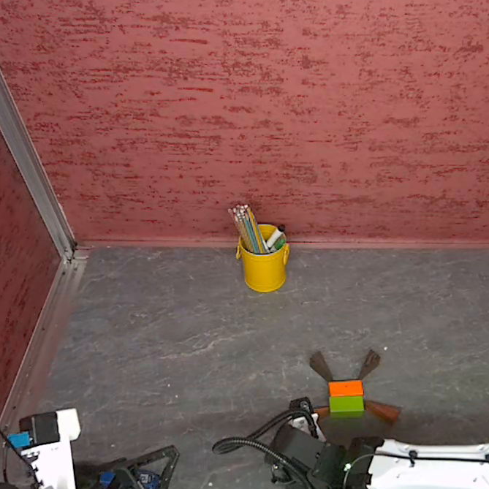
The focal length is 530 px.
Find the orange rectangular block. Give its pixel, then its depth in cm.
(337, 388), 97.2 cm
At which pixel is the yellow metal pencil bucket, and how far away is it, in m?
(264, 273), 1.119 m
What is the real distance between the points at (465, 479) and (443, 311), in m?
0.644
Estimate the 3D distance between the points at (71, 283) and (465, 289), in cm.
88.2
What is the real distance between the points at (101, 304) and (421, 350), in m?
0.673
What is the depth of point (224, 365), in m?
1.030
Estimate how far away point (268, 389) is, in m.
1.002
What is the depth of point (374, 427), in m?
0.957
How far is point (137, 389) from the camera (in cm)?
99.8
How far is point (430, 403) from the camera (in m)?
0.989
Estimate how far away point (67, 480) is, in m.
0.512
